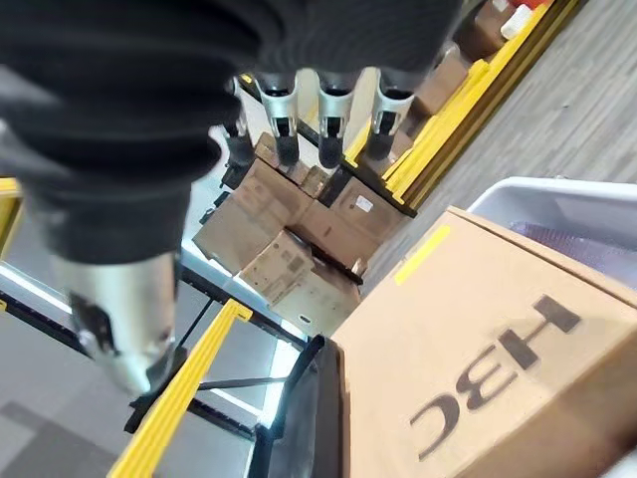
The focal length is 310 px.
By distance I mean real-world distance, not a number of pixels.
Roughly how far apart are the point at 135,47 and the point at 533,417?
18.9 centimetres

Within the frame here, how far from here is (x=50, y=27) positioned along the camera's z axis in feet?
0.13

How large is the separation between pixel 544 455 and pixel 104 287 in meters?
0.19

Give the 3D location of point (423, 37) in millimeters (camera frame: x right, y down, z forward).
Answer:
(27, -48, 69)

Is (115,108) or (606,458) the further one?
(606,458)

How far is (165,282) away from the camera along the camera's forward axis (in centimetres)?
9.2

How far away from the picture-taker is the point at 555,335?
0.15m

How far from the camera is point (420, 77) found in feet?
0.28

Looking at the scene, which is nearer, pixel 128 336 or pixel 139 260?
pixel 139 260

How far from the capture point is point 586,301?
14.9 cm

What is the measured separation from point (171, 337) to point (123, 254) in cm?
6.0

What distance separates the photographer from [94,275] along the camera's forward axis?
66 millimetres

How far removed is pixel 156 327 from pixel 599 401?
185mm

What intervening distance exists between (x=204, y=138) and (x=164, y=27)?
0.02 metres

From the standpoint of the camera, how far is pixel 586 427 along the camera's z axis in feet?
0.46

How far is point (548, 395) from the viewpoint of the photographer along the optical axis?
0.14 meters

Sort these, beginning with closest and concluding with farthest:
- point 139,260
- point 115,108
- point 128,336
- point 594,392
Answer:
1. point 115,108
2. point 139,260
3. point 128,336
4. point 594,392

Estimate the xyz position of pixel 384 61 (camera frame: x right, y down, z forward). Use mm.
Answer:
(19, -45, 74)

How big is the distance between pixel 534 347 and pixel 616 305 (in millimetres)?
39

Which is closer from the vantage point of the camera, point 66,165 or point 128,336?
point 66,165

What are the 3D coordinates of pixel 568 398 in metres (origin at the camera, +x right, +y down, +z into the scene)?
(0.116, 0.063, 0.137)

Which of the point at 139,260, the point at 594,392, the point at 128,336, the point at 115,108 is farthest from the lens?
the point at 594,392

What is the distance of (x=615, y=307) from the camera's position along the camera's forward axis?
5.38 inches
